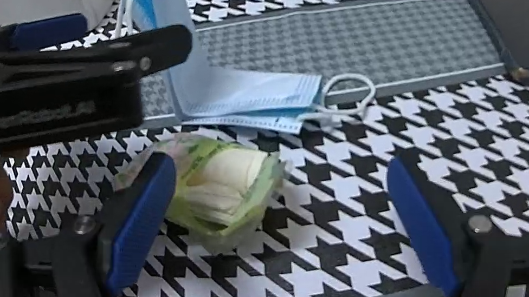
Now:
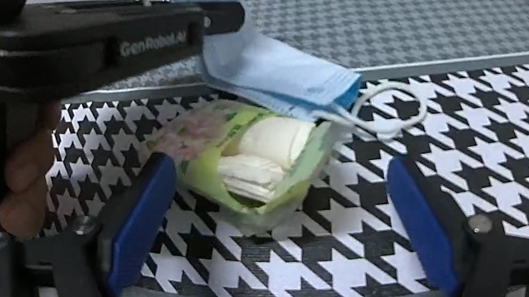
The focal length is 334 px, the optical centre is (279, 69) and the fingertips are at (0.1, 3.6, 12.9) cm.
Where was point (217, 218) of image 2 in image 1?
[187, 240]
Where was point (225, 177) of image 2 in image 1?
[191, 204]
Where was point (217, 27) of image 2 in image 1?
[159, 64]
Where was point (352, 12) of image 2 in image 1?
[303, 40]
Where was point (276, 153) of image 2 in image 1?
[234, 180]
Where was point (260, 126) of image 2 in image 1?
[219, 157]
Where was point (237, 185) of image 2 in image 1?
[201, 211]
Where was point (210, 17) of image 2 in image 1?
[149, 55]
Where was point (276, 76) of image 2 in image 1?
[239, 103]
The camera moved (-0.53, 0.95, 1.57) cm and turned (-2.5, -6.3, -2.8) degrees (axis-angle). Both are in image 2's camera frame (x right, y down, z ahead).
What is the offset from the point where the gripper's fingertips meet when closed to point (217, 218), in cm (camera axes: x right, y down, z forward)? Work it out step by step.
In image 1: (187, 240)
Lens distortion: too large to triangulate
Estimated depth ≈ 13.4 cm
Right of the camera ≈ -2.7 cm
Down from the camera ≈ 6.5 cm
From the fingertips = (right, down, depth) - fingertips = (-2.7, 6.5, 13.4) - (0.1, 3.6, 12.9) = (-2.8, 2.9, 0.5) cm
Is that point where the fingertips would close? no
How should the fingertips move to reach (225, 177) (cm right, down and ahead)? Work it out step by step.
In image 1: (191, 204)
Lens distortion: too large to triangulate
Estimated depth ≈ 11.6 cm
Right of the camera ≈ -2.0 cm
Down from the camera ≈ 3.9 cm
From the fingertips = (right, down, depth) - fingertips = (-2.0, 3.9, 11.6) - (0.1, 3.6, 12.9) = (-2.1, 0.3, -1.3) cm
Is that point where the fingertips would close? maybe
